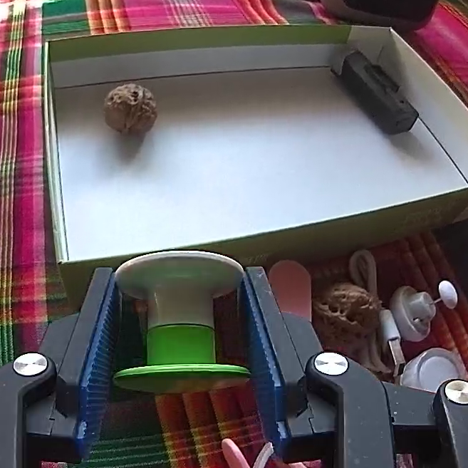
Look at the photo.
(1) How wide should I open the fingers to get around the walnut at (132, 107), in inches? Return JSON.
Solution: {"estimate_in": 1.0}
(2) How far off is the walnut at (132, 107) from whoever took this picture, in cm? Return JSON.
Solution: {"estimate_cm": 21.6}
